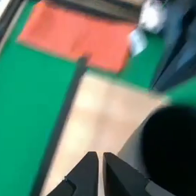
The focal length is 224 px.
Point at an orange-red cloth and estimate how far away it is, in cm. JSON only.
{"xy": [78, 33], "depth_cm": 49.3}
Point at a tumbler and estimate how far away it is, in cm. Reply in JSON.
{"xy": [195, 158], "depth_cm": 16.0}
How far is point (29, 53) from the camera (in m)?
0.470
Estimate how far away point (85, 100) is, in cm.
28.1
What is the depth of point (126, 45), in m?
0.488
